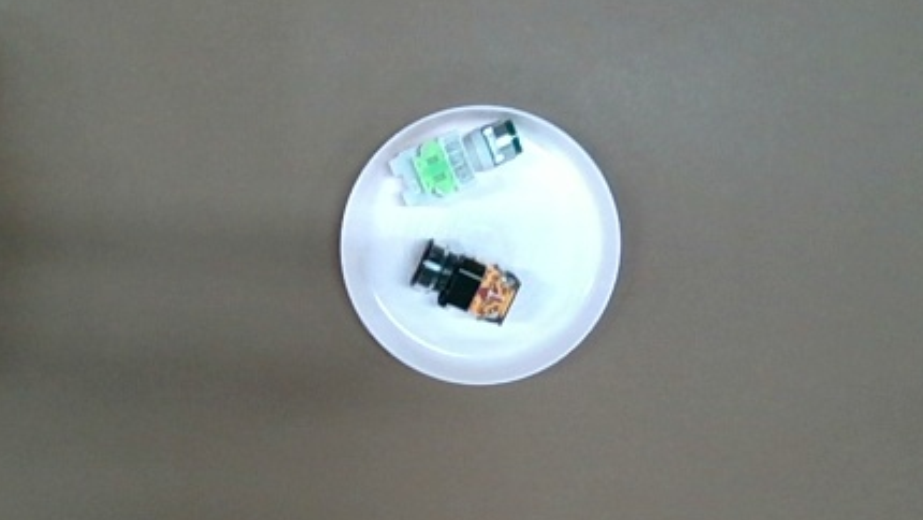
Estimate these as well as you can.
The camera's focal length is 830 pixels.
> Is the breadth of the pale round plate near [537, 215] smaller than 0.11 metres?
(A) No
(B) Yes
(A) No
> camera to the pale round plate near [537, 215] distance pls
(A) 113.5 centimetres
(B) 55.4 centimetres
(B) 55.4 centimetres
